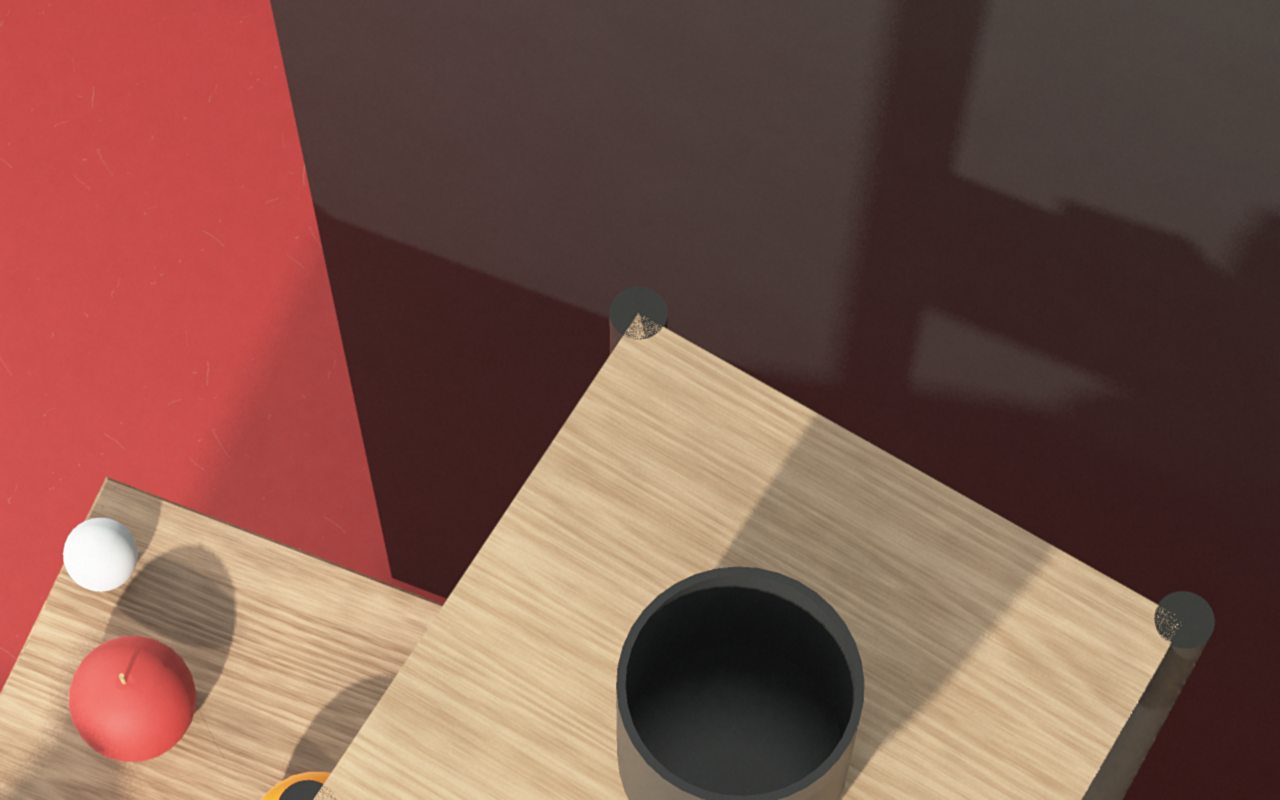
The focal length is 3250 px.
Which object, the ball at (100, 554) or the point at (565, 747), has more distance to the camera?
A. the ball at (100, 554)
B. the point at (565, 747)
Answer: A
checking depth order, the point at (445, 586) or the point at (139, 654) nearer the camera?
A. the point at (139, 654)
B. the point at (445, 586)
Answer: A
In this picture, how far from the camera is the point at (528, 627)?
A. 112 centimetres
B. 214 centimetres
Answer: A
